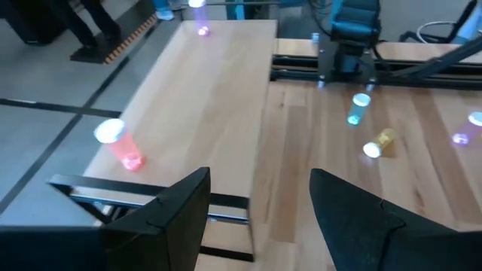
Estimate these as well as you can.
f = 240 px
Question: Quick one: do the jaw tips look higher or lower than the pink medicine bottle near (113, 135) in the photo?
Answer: lower

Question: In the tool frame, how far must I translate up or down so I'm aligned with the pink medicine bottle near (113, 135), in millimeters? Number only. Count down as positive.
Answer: 24

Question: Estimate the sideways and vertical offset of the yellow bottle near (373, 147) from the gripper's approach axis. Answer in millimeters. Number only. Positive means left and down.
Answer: (-218, 105)

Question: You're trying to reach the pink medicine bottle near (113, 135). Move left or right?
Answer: left

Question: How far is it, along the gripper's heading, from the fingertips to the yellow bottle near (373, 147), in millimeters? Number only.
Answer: 297

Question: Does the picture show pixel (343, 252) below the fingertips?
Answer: yes

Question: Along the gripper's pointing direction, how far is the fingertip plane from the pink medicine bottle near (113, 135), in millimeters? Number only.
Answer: 126

